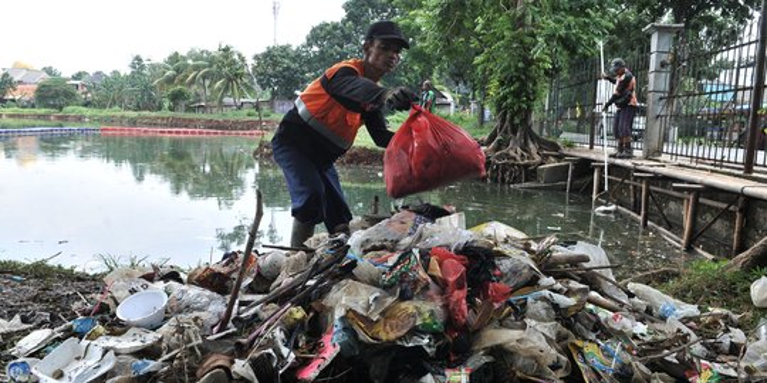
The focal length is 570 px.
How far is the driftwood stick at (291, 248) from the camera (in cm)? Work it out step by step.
Edge pixels: (260, 245), (316, 250)
True size ≈ 25.8 cm
Size in the image = √((316 - 260)² + (250 - 245)²) = 56 px
Distance from the camera = focal length · true size / size in the image = 570 · 25.8 / 56 = 262.6 cm
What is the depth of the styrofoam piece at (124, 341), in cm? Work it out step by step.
Edge pixels: (93, 342), (161, 335)
True size ≈ 24.3 cm
Size in the image = √((161 - 93)² + (342 - 335)²) = 68 px
Distance from the camera = focal length · true size / size in the image = 570 · 24.3 / 68 = 203.7 cm
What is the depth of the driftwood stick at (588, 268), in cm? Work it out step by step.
Edge pixels: (546, 268), (620, 266)
True size ≈ 34.6 cm
Size in the image = √((620 - 546)² + (268 - 266)²) = 74 px
Distance from the camera = focal length · true size / size in the image = 570 · 34.6 / 74 = 266.5 cm
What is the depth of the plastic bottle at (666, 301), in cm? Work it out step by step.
Edge pixels: (626, 285), (698, 314)
True size ≈ 40.2 cm
Size in the image = √((698 - 626)² + (314 - 285)²) = 78 px
Distance from the camera = focal length · true size / size in the image = 570 · 40.2 / 78 = 293.8 cm
